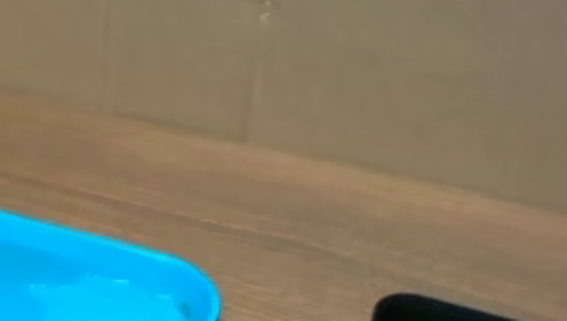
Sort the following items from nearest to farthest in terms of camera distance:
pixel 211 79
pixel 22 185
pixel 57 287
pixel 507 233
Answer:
pixel 57 287 < pixel 22 185 < pixel 507 233 < pixel 211 79

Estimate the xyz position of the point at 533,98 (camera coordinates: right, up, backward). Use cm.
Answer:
(19.7, 5.0, -59.5)

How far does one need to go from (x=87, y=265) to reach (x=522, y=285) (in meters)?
0.29

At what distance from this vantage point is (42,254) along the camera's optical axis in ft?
1.43

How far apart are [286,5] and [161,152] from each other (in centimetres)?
16.8

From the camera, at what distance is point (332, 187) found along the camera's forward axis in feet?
1.97

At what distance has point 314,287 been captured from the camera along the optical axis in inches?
18.09

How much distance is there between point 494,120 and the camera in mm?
607

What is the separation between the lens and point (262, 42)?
62.5 centimetres

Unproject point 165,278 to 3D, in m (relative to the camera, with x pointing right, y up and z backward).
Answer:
(-0.073, -0.072, -0.427)

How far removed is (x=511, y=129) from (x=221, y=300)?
319 mm

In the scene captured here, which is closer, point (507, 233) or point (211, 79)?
point (507, 233)

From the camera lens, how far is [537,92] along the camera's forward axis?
0.59m

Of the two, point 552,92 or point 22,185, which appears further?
point 552,92

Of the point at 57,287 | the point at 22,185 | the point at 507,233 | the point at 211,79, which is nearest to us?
the point at 57,287

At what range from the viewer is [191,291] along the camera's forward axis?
420 mm

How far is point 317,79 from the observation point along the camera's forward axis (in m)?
0.63

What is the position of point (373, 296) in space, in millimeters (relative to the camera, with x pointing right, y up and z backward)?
(55, -86, -463)

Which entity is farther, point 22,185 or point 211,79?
point 211,79

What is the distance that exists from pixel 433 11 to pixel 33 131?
14.08 inches

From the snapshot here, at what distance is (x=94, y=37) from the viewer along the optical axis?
0.66 meters

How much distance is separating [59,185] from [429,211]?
0.967 feet

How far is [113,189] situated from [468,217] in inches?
11.16
